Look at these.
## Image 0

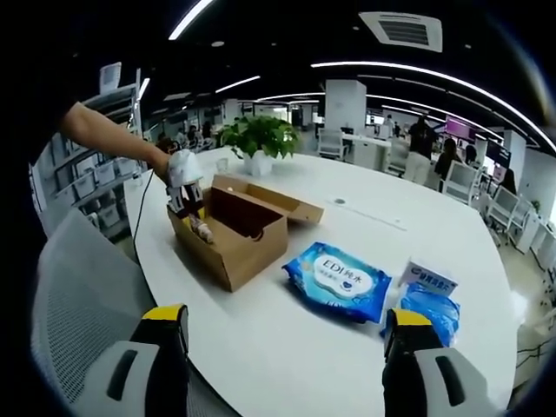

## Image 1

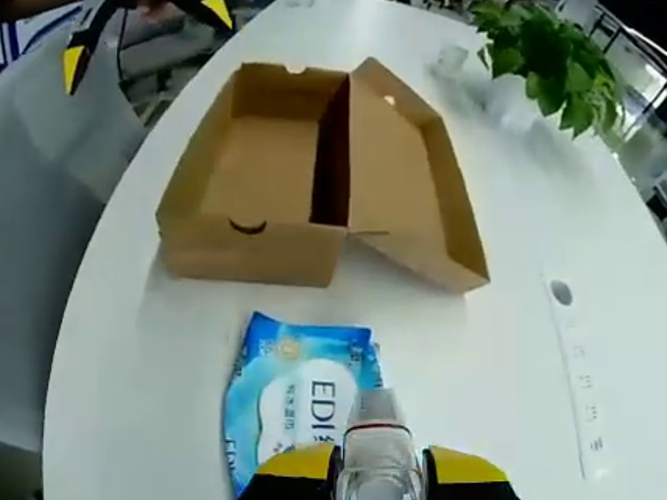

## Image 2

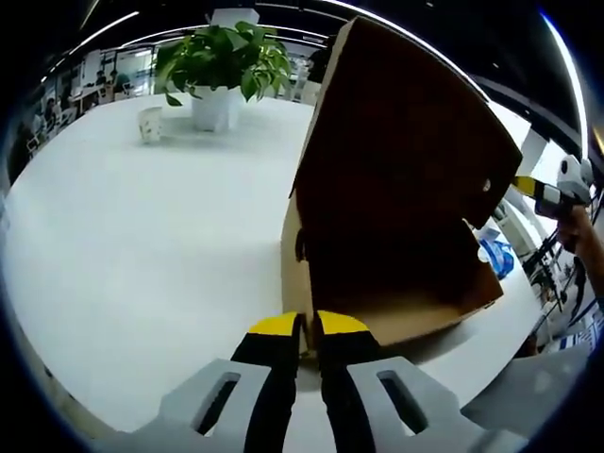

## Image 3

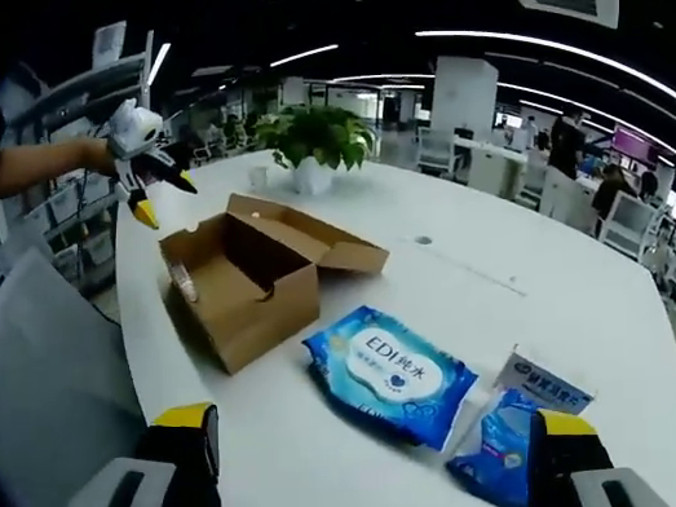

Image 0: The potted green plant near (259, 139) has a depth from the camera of 740mm.
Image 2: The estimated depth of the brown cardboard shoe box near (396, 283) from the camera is 234mm.
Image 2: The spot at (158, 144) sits 348mm from the camera.
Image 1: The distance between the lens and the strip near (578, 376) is 299mm.
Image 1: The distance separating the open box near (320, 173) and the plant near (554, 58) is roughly 489mm.
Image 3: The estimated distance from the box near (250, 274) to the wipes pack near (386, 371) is 310mm.
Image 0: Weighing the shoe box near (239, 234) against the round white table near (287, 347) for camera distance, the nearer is the round white table.
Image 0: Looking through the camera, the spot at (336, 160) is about 3255mm away.
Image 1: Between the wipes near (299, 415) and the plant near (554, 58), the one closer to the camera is the wipes.
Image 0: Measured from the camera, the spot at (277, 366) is 194mm away.
